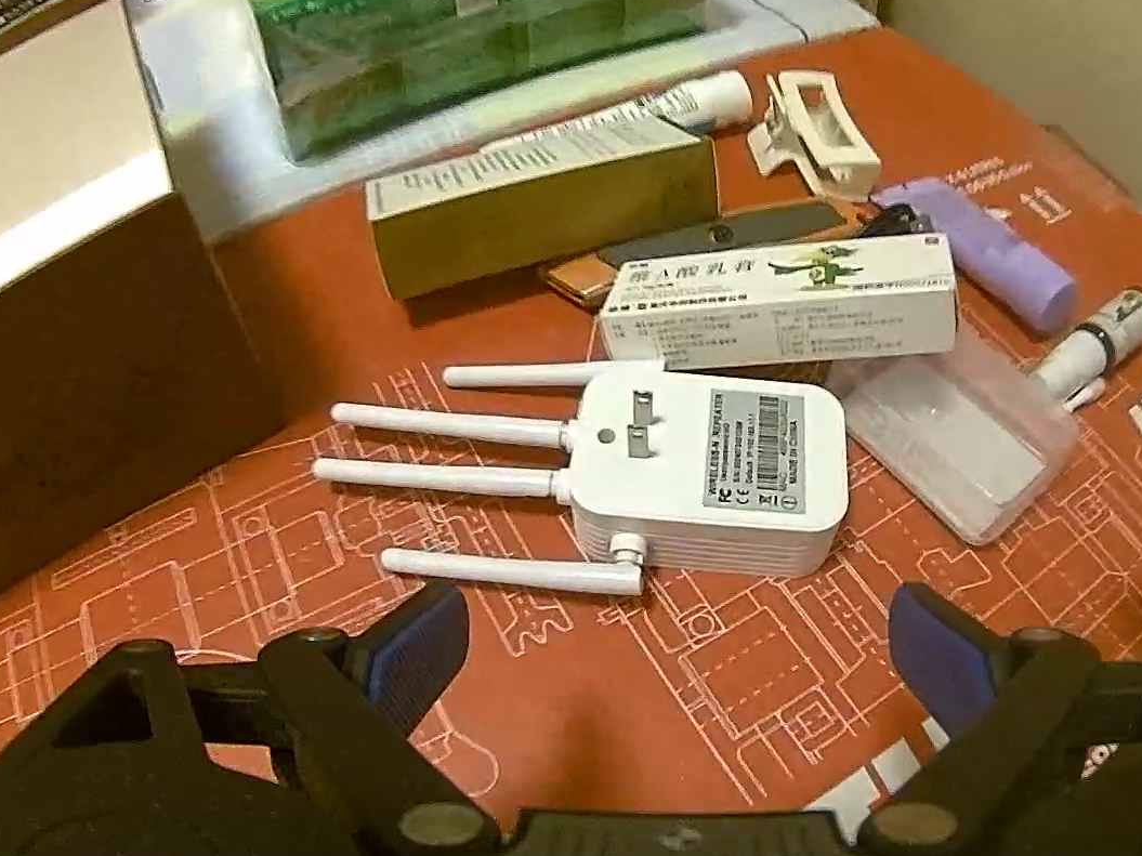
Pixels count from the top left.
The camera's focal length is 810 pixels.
**Question:** Which way would a fan aimed from the white wifi repeater located at (705, 473) at the purple tube located at (1008, 257) push the air, left or right as seen by the camera?
**Answer:** right

**Question:** Tap the purple tube located at (1008, 257) on its side nearest the white hair clip located at (813, 127). Does it scoot right or left as the camera sees it?
**Answer:** right

**Question:** After rotating the image 180 degrees, does the white hair clip located at (813, 127) appear to the left of the white marker located at (1105, 349)?
**Answer:** no

